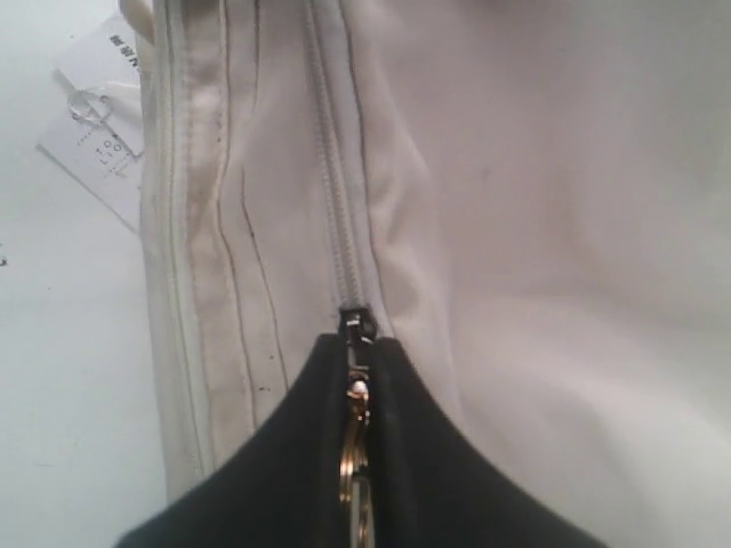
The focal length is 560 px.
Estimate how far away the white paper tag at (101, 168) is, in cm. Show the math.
Physical span ≈ 3.0 cm
Edge pixels: (86, 186), (123, 145)
Span in the image = √((123 - 86)² + (186 - 145)²) = 55 px
Distance = focal length · physical span / span in the image = 560 · 3.0 / 55 = 30.5 cm
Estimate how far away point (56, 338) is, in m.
0.30
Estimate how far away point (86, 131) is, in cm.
31.2
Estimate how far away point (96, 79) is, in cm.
31.5
